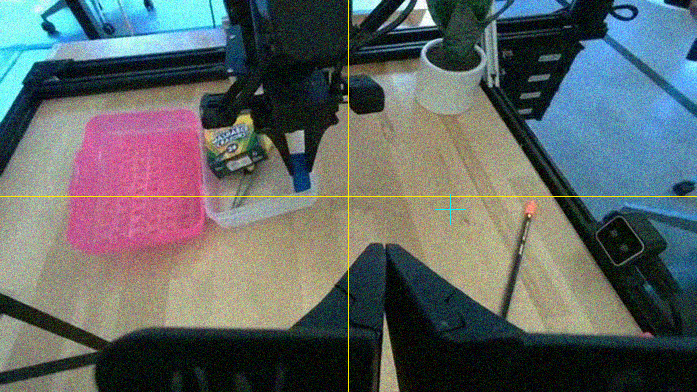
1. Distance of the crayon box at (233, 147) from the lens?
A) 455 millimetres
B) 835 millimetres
A) 455 millimetres
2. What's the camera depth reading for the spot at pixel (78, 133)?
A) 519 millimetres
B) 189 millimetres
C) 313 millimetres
A) 519 millimetres
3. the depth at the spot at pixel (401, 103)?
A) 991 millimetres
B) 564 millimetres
B) 564 millimetres
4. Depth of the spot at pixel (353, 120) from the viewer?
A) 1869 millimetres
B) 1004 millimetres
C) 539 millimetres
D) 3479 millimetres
C) 539 millimetres
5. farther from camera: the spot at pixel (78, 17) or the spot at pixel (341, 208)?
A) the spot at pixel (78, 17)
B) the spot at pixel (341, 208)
A) the spot at pixel (78, 17)
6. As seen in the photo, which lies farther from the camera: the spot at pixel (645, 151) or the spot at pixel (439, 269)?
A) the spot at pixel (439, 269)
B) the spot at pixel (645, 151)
B) the spot at pixel (645, 151)
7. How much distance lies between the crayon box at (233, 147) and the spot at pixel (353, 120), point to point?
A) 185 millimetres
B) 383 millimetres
A) 185 millimetres
